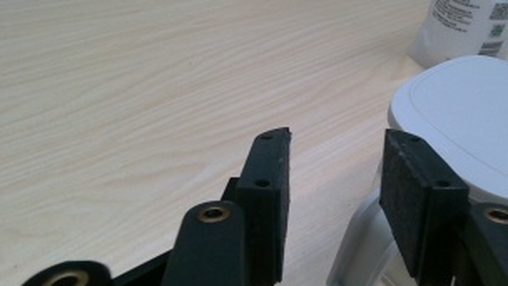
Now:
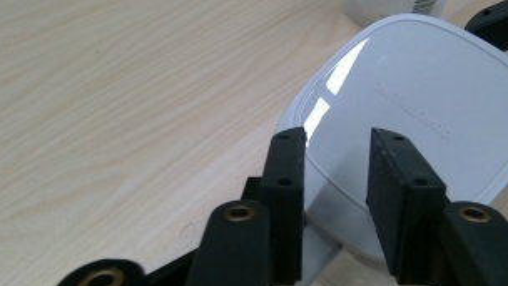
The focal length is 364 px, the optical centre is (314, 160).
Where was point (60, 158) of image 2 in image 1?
[151, 142]
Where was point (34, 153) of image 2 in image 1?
[129, 135]
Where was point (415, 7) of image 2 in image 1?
[480, 52]
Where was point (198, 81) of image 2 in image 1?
[276, 95]
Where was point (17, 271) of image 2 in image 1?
[103, 230]
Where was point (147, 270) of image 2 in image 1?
hidden
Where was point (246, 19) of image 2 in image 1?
[321, 52]
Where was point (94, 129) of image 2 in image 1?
[182, 123]
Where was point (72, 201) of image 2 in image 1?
[157, 179]
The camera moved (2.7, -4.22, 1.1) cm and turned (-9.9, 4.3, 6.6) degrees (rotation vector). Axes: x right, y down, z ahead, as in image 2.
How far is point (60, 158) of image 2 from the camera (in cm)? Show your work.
Same point in image 1: (151, 142)
Lens distortion: small
Corrected for the turn = (151, 142) rotated by (9.9, -4.3, -6.6) degrees = (109, 98)
Disparity in y = 98 − 158 = -60 px
Pixels from centre = 98 − 160 = -62 px
Depth = (focal length × move down − pixels from centre × move ahead) ÷ disparity = (364 × (-4.22) − (-62) × 1.1) ÷ (-60) = (-1536.08 − (-68.2)) ÷ (-60) = -1467.88 ÷ (-60) = 24.5 cm
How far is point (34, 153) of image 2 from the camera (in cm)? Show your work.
Same point in image 1: (129, 135)
Lens distortion: small
Corrected for the turn = (129, 135) rotated by (9.9, -4.3, -6.6) degrees = (83, 93)
Disparity in y = 93 − 153 = -60 px
Pixels from centre = 93 − 160 = -67 px
Depth = (focal length × move down − pixels from centre × move ahead) ÷ disparity = (364 × (-4.22) − (-67) × 1.1) ÷ (-60) = (-1536.08 − (-73.7)) ÷ (-60) = -1462.38 ÷ (-60) = 24.4 cm
